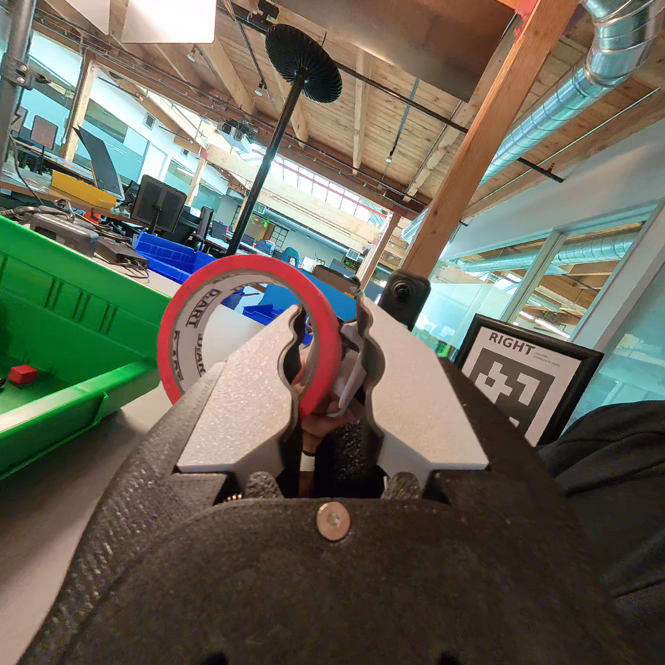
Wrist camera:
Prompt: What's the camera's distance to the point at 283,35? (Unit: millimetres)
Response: 1224 mm

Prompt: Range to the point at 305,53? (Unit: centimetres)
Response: 127.0 cm

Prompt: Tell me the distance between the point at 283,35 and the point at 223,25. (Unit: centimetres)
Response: 386.0 cm

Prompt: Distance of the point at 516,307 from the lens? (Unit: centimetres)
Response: 293.7 cm

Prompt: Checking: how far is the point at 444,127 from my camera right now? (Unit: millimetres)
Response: 3571 mm

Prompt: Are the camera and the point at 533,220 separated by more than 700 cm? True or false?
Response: false

